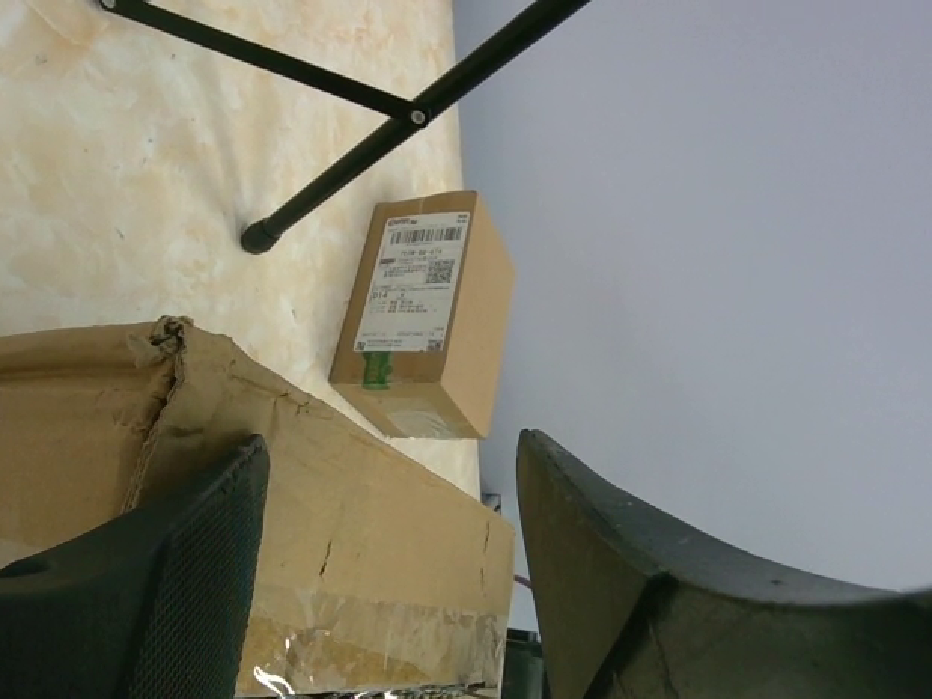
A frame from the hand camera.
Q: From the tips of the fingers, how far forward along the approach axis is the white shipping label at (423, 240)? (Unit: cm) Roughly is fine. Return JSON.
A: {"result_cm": 34}
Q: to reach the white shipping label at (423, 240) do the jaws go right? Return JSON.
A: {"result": true}
